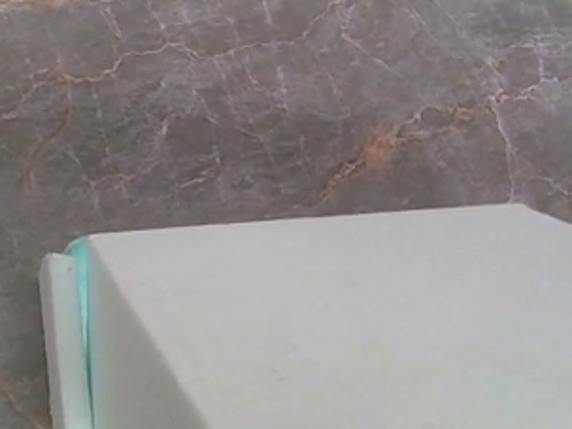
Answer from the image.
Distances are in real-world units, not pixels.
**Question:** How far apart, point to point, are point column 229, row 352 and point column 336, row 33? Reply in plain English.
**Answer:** Best guess: 16.7 cm.

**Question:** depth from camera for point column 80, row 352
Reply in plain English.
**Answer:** The depth is 17.9 cm.

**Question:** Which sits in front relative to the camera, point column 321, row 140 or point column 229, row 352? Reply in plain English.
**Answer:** Should be point column 229, row 352.

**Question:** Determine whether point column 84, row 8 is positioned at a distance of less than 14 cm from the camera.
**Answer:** No

